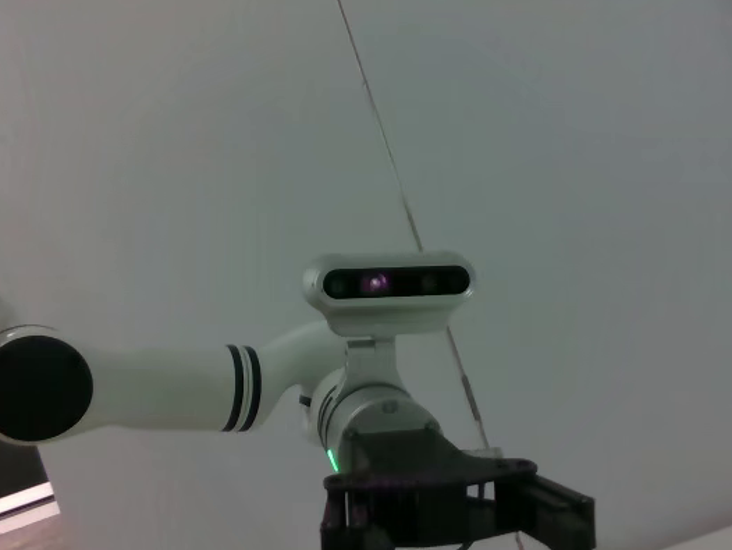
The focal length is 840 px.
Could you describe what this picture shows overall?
A pale robot arm with dark stripes reaches in from the left, carrying a camera-like unit and a black gripper at its end. Behind it is a plain greyish surface with a thin, dark line running diagonally down it.
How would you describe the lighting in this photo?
Dim and greyish
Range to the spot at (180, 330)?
Approximately 759 mm.
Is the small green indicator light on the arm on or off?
On
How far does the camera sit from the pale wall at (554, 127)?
Approximately 770 mm.
